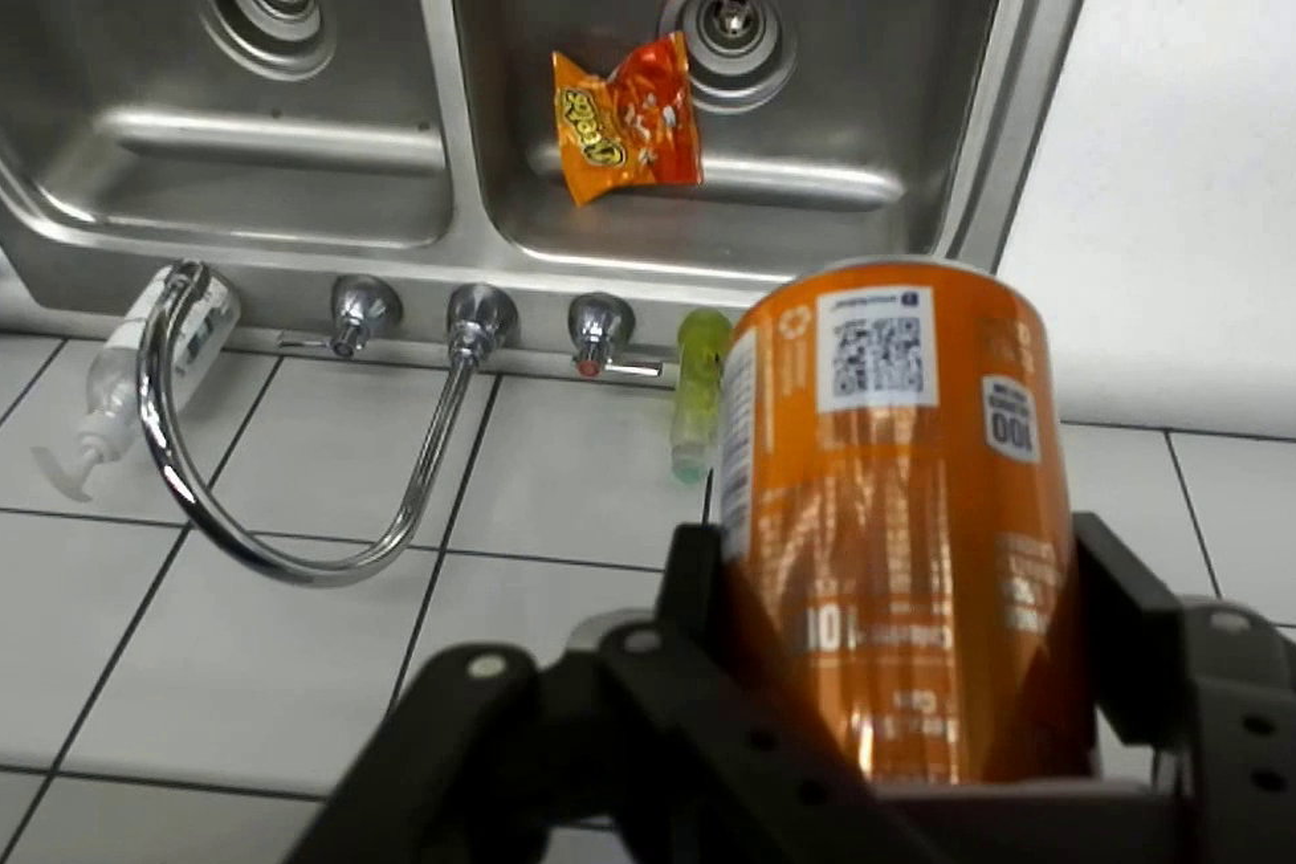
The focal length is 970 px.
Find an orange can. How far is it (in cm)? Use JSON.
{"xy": [893, 485], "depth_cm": 13.7}
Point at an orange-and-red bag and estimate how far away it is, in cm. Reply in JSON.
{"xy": [623, 114], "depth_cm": 79.3}
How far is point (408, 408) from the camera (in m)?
0.862
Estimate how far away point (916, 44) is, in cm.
75.7
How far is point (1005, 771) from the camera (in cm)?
12.2
